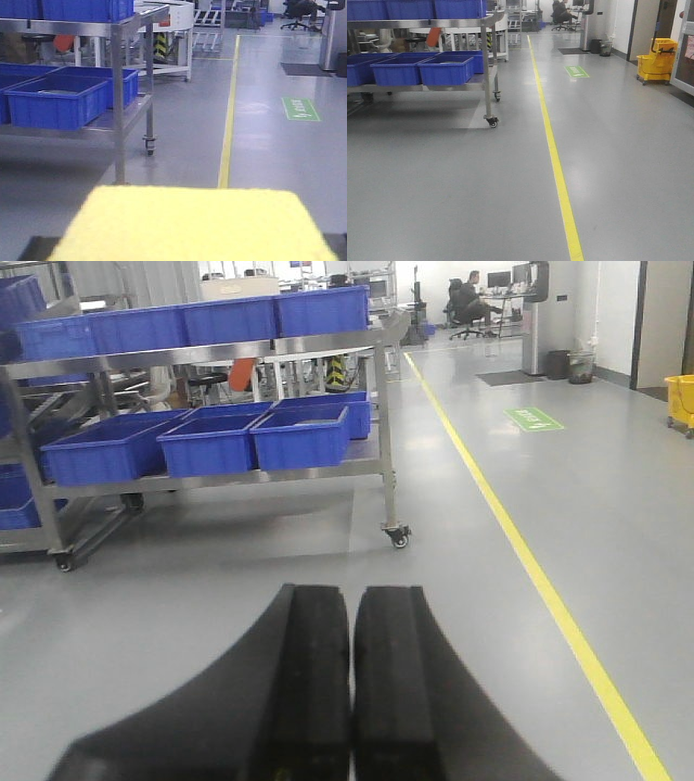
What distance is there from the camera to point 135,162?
2677 millimetres

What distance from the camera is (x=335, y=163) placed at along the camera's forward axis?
8.832 feet

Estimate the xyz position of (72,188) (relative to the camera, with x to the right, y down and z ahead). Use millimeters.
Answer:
(-522, 300, 2367)

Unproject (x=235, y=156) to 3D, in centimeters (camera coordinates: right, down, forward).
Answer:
(38.3, 15.9, 278.7)

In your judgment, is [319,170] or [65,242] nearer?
[65,242]

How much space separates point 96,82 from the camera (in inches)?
97.79

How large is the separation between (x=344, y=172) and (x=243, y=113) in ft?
3.907

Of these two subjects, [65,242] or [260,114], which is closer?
[65,242]

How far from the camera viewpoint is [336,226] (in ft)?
6.657

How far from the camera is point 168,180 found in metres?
2.463

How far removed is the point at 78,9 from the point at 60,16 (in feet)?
0.281

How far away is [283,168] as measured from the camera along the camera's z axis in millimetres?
2615

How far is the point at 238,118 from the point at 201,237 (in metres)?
3.454

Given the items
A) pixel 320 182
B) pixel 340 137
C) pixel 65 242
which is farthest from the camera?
pixel 340 137

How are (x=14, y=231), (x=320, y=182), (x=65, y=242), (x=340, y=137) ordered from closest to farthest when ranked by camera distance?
1. (x=65, y=242)
2. (x=14, y=231)
3. (x=320, y=182)
4. (x=340, y=137)

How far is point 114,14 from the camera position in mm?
1988

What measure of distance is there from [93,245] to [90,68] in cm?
253.7

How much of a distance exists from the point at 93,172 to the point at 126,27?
0.934 metres

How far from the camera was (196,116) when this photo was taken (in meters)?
3.541

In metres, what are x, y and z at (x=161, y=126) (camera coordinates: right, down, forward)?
(-0.089, -0.026, 3.302)

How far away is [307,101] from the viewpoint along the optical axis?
396.2 centimetres

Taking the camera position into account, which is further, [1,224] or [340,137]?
[340,137]

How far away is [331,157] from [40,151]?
1783mm
